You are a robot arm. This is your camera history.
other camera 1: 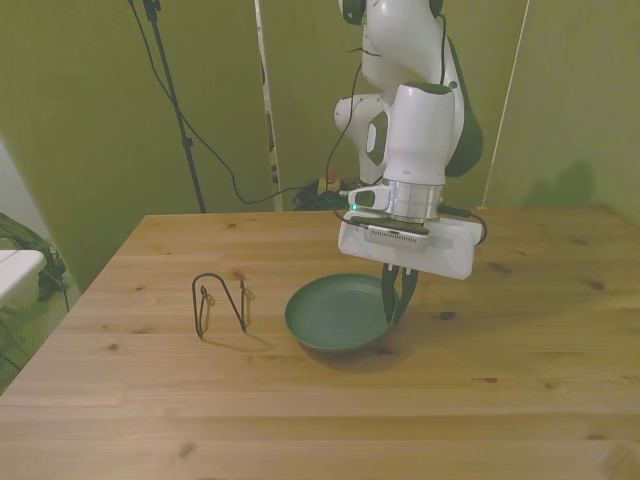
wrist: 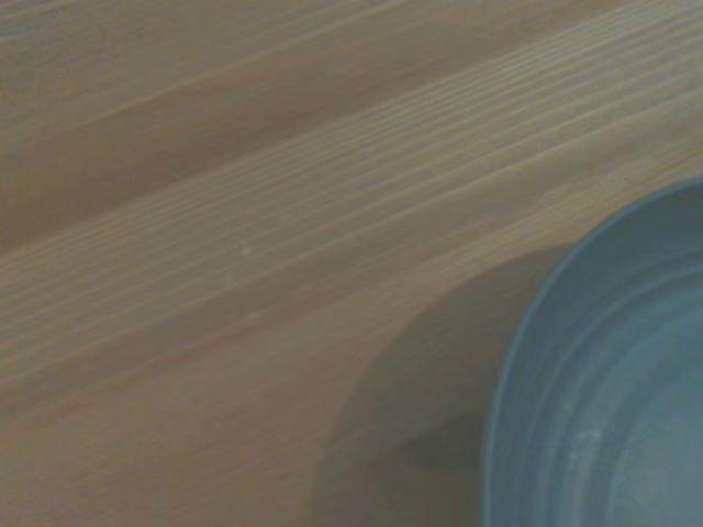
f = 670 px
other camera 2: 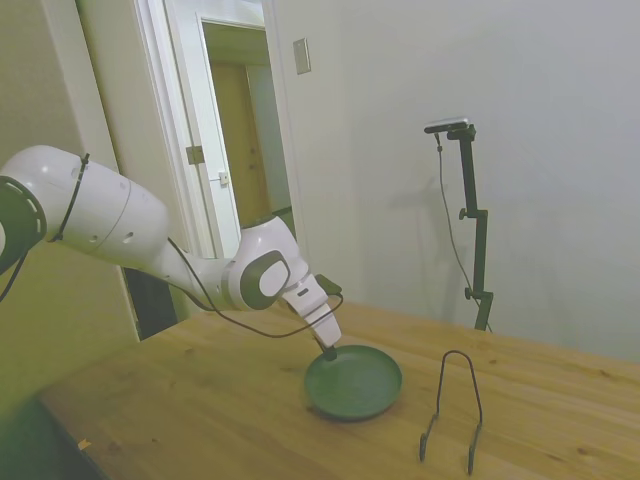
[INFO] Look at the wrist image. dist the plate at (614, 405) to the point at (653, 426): 0.5 inches
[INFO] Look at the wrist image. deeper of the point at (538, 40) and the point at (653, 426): the point at (538, 40)
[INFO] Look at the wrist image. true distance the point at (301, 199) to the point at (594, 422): 4.5 inches
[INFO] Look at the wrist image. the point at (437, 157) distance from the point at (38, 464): 6.2 inches
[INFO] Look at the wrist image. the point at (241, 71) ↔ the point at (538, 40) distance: 4.3 inches
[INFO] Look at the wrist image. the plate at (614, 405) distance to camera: 7.7 inches
